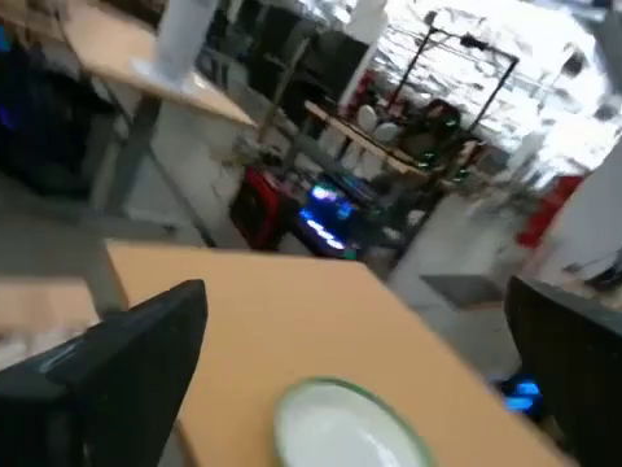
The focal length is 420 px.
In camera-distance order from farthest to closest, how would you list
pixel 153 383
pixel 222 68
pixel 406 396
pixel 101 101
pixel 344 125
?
pixel 222 68, pixel 344 125, pixel 101 101, pixel 406 396, pixel 153 383

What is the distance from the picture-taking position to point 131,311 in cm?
8.6

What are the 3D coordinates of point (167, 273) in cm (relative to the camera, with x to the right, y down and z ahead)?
(-25.8, 7.1, 75.8)

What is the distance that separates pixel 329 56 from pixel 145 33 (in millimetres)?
1881

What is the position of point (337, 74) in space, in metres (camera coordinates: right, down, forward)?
(0.243, -1.451, 3.831)

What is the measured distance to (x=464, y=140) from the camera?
331.3cm

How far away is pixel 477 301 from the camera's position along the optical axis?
12.500 feet

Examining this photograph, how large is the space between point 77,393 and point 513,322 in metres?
0.10

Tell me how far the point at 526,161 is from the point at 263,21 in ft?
9.61

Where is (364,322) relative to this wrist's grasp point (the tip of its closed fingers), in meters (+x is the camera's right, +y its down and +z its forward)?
(0.112, 0.185, 0.853)

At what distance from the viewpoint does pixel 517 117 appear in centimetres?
420.6

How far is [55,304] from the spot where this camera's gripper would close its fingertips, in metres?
0.58

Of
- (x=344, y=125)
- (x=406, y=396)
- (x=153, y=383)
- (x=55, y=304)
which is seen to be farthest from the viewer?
(x=344, y=125)

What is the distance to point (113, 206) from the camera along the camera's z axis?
217.5cm

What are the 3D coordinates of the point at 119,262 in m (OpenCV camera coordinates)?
(-0.327, 0.050, 0.718)

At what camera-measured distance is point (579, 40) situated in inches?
156.61

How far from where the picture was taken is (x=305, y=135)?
3790 millimetres

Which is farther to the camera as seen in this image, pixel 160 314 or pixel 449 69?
pixel 449 69

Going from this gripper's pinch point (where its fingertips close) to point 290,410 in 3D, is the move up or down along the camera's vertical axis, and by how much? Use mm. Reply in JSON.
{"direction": "down", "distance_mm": 226}

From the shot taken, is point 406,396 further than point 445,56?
No

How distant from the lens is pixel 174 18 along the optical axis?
1557 mm

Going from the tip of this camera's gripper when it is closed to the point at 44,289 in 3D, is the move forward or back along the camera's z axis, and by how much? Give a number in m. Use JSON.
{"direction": "forward", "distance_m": 0.468}

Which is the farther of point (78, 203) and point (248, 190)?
point (248, 190)

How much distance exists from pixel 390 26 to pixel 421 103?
945 mm

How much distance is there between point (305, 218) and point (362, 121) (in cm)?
95.1

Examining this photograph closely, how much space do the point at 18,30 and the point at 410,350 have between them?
1.69m

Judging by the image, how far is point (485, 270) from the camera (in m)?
4.60
